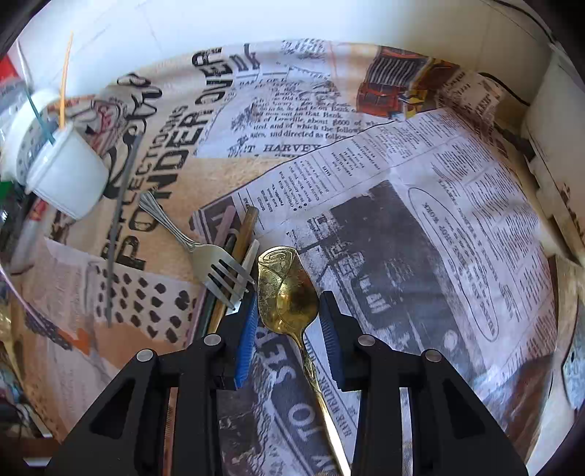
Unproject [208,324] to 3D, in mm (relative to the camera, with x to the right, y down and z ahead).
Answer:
(-48, 51, 128)

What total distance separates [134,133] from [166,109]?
0.057 metres

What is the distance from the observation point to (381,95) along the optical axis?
0.201 metres

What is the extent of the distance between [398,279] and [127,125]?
39.7 cm

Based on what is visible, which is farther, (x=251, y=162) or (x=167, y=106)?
(x=167, y=106)

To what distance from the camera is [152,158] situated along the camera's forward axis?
0.665ft

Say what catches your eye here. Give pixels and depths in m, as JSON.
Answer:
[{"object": "newsprint-patterned counter covering", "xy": [421, 165], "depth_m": 0.159}]

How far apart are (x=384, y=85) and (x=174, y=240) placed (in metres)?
0.286

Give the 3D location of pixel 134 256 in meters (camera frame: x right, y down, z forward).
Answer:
(-0.128, 0.013, 0.158)

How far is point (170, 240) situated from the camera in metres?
0.159

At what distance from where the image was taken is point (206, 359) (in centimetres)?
6.4

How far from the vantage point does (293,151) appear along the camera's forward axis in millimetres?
176

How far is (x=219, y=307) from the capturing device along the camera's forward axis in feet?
0.431

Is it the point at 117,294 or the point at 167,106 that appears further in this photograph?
the point at 167,106

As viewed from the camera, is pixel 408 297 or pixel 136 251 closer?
pixel 408 297

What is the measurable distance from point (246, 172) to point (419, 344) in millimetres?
176

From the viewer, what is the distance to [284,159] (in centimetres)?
17.3

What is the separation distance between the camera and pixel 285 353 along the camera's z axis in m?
0.119
